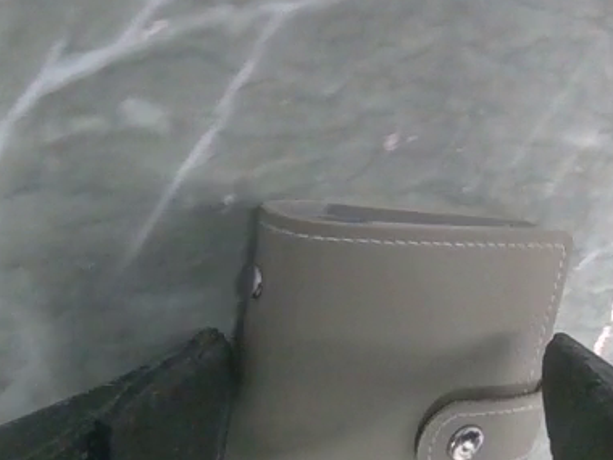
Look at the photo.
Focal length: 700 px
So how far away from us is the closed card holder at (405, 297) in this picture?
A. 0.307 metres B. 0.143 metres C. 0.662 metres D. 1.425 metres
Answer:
B
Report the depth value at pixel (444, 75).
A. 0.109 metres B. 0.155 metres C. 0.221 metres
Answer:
B
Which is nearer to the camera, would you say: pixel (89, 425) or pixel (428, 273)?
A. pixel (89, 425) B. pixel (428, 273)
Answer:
A
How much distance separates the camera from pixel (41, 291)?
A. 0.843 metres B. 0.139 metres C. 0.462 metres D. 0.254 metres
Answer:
B
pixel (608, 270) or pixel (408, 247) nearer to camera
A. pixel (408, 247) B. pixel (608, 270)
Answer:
A
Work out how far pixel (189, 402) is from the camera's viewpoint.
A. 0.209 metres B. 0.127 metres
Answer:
B
